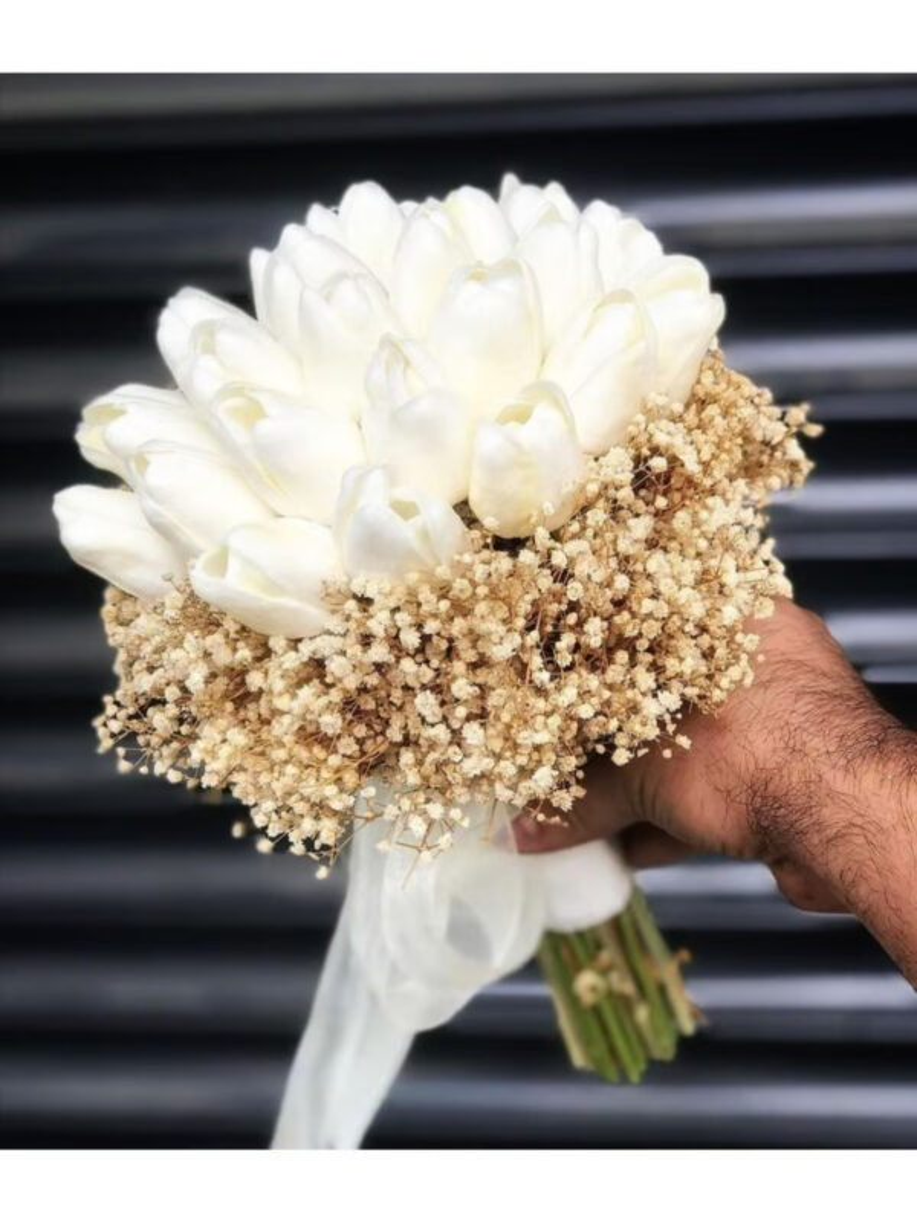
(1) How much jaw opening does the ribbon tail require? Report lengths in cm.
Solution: 4.3 centimetres
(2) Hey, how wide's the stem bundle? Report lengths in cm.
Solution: 5.4 centimetres
